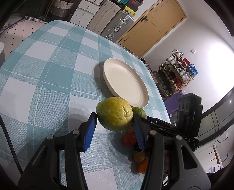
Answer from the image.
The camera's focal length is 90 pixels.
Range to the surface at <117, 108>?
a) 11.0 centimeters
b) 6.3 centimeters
a
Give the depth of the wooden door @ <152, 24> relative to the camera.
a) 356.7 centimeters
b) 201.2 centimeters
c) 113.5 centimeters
b
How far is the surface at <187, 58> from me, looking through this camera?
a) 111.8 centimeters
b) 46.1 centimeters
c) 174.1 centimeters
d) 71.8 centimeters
c
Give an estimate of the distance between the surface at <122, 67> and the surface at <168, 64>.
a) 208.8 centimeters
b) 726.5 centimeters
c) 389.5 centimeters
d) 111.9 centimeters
a
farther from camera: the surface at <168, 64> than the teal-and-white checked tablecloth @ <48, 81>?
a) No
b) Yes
b
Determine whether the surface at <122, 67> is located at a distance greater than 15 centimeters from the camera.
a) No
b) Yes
b
